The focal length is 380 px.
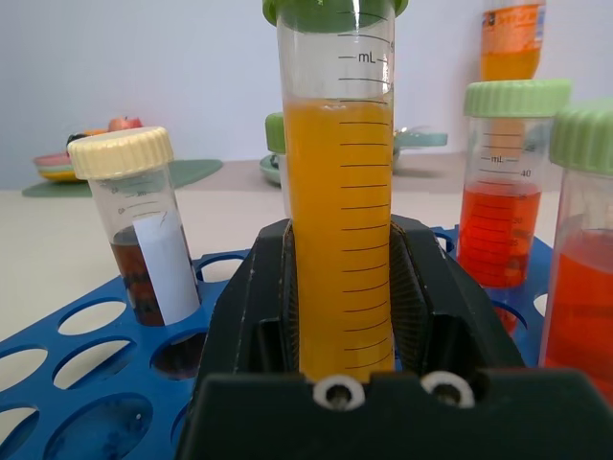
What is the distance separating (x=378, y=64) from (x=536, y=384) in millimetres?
67

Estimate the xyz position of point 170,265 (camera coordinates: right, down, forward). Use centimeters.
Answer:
(-5.1, 1.4, 14.6)

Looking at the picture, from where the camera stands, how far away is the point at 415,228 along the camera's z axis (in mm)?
92

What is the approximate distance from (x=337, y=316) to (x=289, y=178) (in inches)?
1.42

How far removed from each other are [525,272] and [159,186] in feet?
0.493

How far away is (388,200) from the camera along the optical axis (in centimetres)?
9.3

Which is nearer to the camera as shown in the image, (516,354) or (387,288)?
(516,354)

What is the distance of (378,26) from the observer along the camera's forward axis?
0.081 m

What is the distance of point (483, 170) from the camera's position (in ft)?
0.471

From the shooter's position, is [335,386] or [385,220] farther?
[385,220]

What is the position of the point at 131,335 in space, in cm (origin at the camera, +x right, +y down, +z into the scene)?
(-6.6, 4.1, 14.6)

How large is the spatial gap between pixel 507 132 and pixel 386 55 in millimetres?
72

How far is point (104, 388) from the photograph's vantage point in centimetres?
11.8

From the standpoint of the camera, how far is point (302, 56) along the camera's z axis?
8.2 cm

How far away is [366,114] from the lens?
0.083 meters

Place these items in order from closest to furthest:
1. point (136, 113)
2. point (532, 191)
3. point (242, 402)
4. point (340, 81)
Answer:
point (242, 402) < point (340, 81) < point (532, 191) < point (136, 113)

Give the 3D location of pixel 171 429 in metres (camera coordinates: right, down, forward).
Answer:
(-0.035, 0.053, 0.100)

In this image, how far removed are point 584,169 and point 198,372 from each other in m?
0.089

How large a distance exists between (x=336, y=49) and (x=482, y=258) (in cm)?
11.3

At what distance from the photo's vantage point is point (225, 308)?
68mm

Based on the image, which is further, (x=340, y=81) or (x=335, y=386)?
(x=340, y=81)

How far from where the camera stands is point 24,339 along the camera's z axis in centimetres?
15.0

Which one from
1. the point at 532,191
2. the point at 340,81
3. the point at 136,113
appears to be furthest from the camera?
the point at 136,113
